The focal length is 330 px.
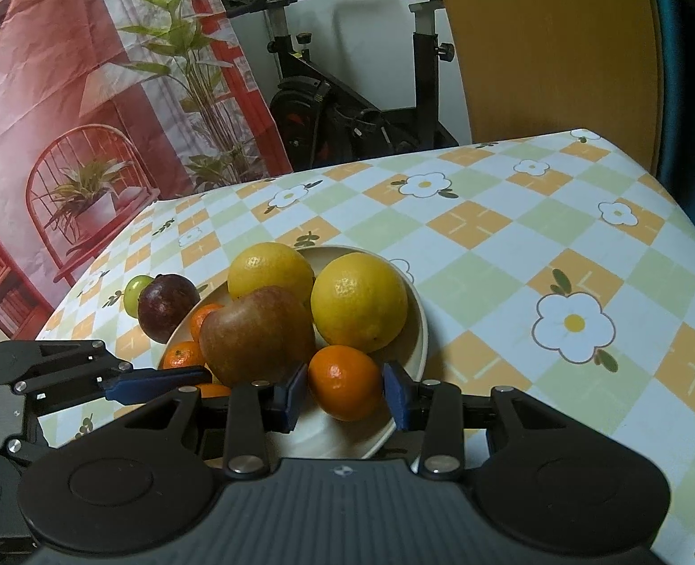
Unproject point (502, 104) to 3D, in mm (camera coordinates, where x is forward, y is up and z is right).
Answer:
(421, 274, 239)

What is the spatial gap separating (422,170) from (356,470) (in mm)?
366

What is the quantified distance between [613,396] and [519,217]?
0.572 feet

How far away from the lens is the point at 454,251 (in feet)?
0.83

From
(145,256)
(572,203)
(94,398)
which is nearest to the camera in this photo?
(94,398)

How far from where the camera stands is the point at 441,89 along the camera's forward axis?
39.65 inches

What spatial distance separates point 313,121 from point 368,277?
1.14 m

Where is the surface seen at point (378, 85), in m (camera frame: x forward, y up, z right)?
(1.183, 0.797, 0.128)

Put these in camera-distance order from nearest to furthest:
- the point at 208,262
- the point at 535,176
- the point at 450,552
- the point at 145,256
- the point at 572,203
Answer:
the point at 450,552
the point at 572,203
the point at 535,176
the point at 208,262
the point at 145,256

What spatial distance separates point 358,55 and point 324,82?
0.28 meters

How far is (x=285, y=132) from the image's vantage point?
128.5 centimetres

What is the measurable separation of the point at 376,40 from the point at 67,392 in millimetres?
1365

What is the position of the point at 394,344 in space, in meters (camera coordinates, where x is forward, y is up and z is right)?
(0.189, -0.036, 0.027)

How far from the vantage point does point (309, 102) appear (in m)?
1.07

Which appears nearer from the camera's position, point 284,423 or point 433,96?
point 284,423

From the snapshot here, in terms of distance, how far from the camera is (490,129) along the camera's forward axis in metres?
0.47

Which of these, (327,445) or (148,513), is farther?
(327,445)

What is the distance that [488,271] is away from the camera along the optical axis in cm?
22.8

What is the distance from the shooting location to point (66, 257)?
767 mm

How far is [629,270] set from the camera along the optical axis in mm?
181

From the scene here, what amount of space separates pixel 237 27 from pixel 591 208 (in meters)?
1.59

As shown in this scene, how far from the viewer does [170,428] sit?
0.06 m

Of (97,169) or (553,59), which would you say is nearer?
(553,59)
